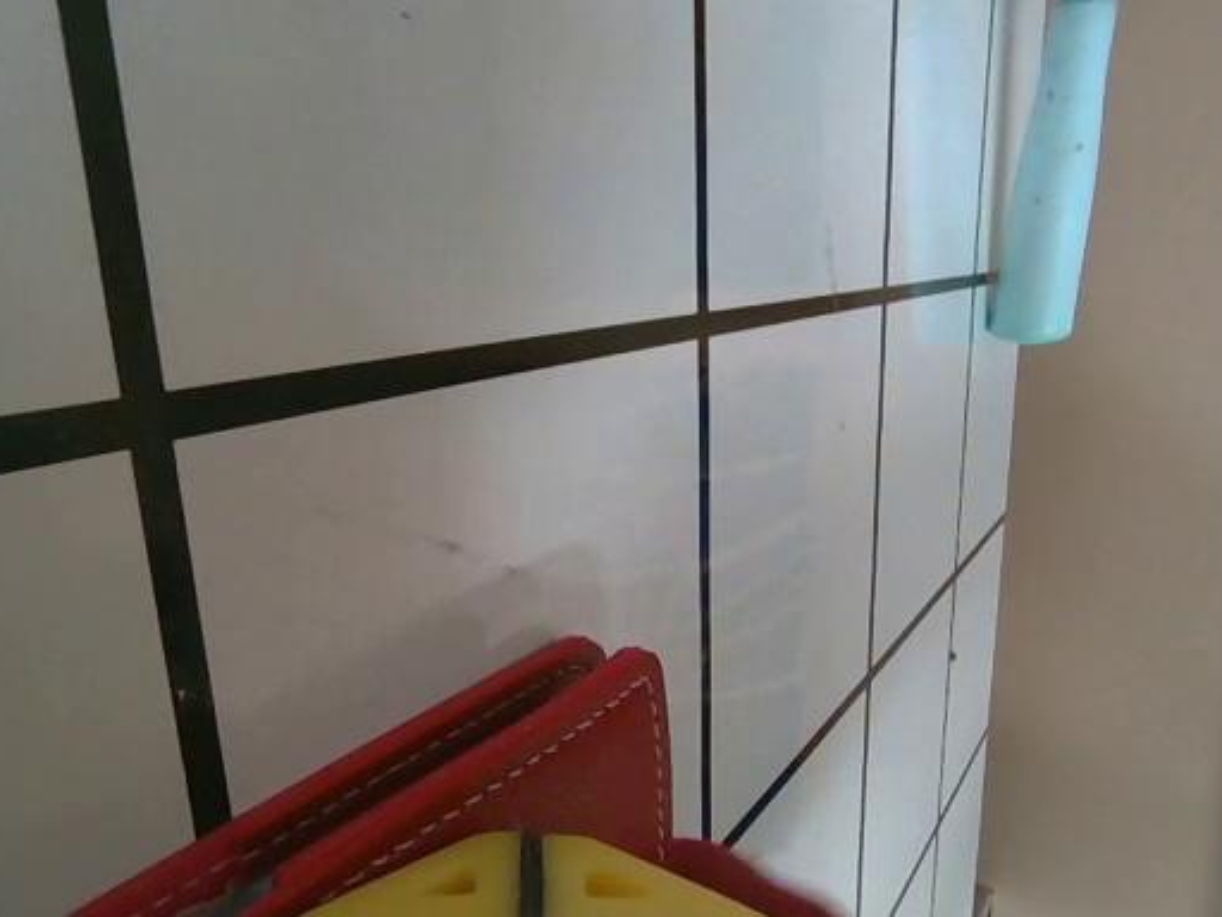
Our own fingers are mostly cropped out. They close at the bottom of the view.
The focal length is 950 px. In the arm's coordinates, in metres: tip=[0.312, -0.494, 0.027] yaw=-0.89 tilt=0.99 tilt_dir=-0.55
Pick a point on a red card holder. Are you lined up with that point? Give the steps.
Red card holder: pixel (473, 786)
Where the gripper would land if lowered vertically: (389, 832)
Offset right in the picture: about 0.000 m
Offset up in the picture: about 0.009 m
Picture right, in the arm's axes = (cos(yaw), sin(yaw)) = (cos(-0.89), sin(-0.89)) = (0.629, -0.777)
Picture up, in the arm's axes = (-sin(yaw), cos(yaw)) = (0.777, 0.629)
Move = offset right * picture right + offset up * picture up = 0.000 * (0.629, -0.777) + 0.009 * (0.777, 0.629) = (0.007, 0.006) m
Goal = tip + move = (0.312, -0.494) + (0.007, 0.006) = (0.319, -0.488) m
Length of the move = sqrt(0.007^2 + 0.006^2) = 0.009 m
Lined up (within 0.02 m)? 0.009 < 0.02, so yes
